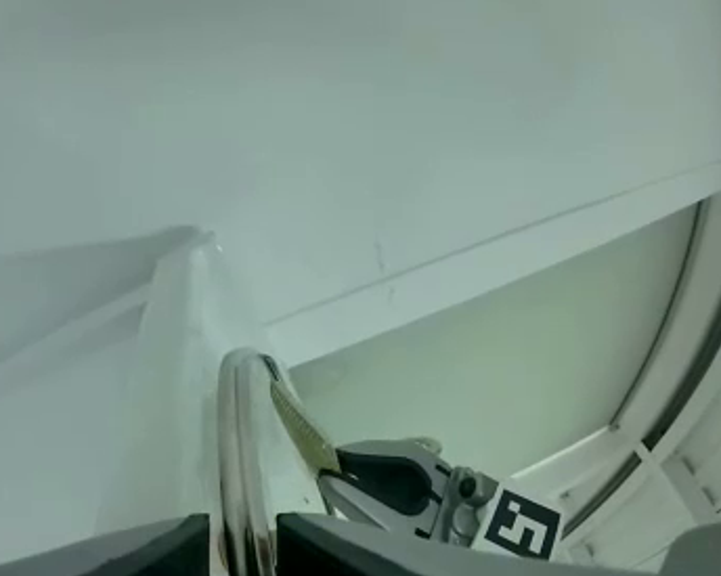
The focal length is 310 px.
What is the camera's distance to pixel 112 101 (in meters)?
0.258

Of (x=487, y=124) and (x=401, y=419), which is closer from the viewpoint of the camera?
(x=487, y=124)

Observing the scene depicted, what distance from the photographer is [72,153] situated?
0.256 metres

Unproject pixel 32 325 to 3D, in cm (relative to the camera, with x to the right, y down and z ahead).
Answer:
(-45.6, 2.8, 29.1)

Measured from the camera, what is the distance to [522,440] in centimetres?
139.7

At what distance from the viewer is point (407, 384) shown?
34.04 inches

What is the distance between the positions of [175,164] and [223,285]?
152 mm

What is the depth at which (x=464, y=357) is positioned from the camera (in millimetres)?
892

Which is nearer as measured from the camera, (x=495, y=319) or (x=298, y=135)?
(x=298, y=135)

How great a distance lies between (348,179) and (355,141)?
4.5 cm

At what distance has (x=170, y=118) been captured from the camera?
29.4 cm

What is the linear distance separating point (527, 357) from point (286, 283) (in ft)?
2.901

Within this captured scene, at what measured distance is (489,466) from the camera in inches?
55.89

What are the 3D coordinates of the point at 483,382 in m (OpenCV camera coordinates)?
(0.390, 0.273, 0.991)

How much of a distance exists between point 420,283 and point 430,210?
0.363 feet

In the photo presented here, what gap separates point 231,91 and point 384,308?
0.360m

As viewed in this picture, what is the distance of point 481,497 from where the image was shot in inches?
8.99

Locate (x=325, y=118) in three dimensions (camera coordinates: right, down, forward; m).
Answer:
(-0.029, -0.197, 0.365)

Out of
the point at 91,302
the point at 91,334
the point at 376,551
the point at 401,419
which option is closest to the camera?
the point at 376,551

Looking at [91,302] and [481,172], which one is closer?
[91,302]

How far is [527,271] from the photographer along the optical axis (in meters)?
0.596

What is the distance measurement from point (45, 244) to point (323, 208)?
0.361 meters

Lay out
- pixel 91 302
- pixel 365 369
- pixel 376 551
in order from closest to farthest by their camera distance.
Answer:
pixel 376 551 → pixel 91 302 → pixel 365 369
